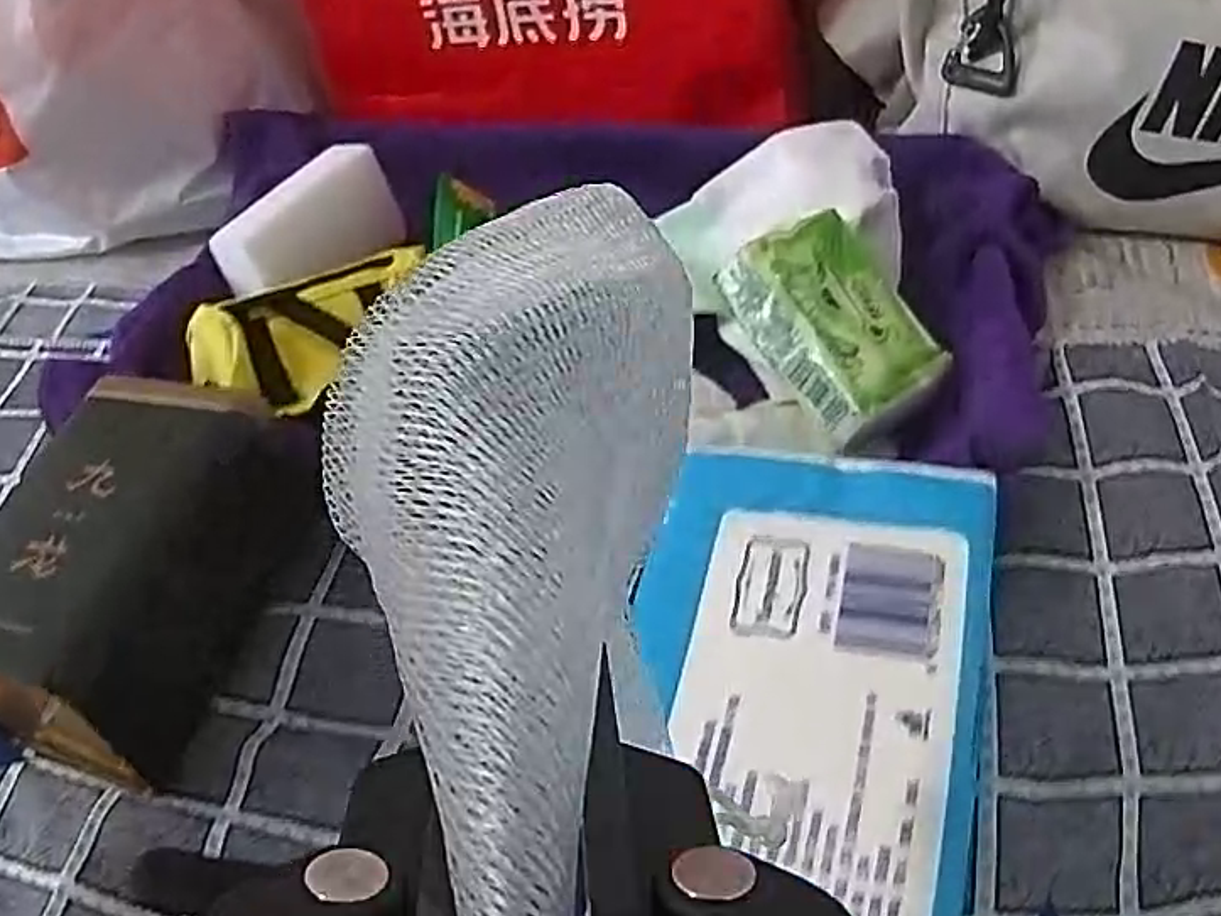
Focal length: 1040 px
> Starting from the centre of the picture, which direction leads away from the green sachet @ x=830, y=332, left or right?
left
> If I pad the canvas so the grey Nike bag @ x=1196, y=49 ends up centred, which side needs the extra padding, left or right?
right
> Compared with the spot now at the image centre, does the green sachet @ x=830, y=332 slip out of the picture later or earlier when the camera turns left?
earlier
